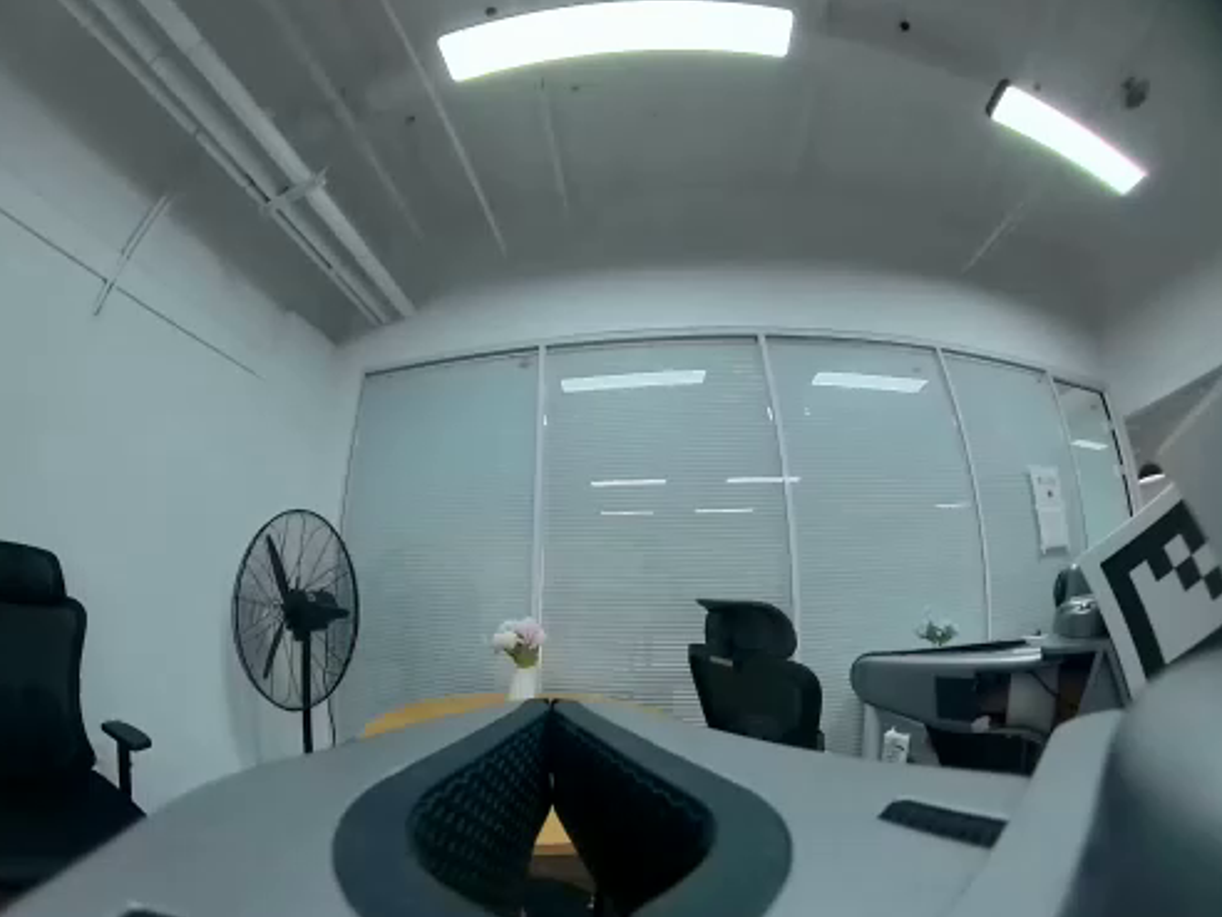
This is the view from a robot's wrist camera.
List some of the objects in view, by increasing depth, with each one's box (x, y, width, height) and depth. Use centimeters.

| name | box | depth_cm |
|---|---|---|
| black office chair | [688, 599, 137, 151] | 91.1 |
| pink flower bouquet | [492, 616, 54, 52] | 98.6 |
| white flower vase | [507, 661, 32, 40] | 99.8 |
| round wooden table | [360, 693, 271, 162] | 110.4 |
| black pedestal fan | [231, 509, 127, 244] | 129.1 |

